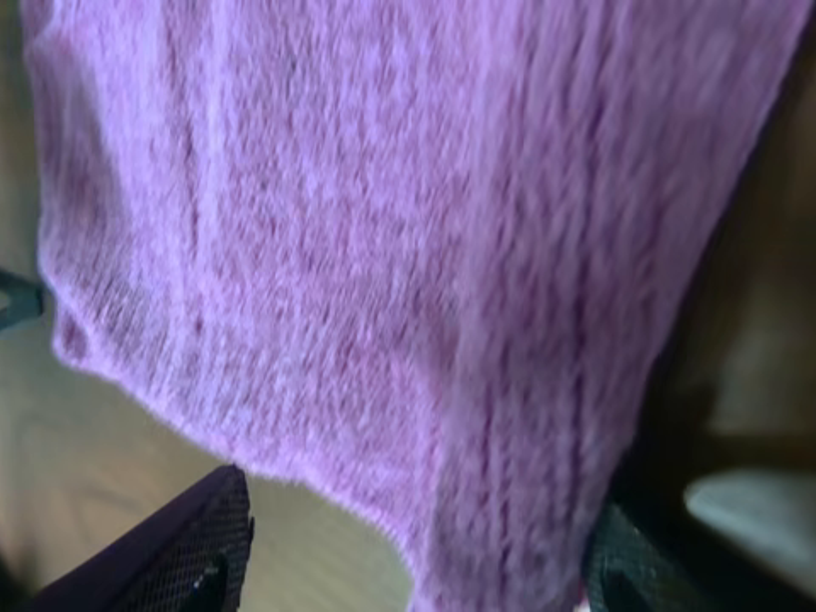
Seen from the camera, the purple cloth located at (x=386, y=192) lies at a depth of 12 cm.
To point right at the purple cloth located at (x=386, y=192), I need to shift 0 cm to the left and 4 cm up.
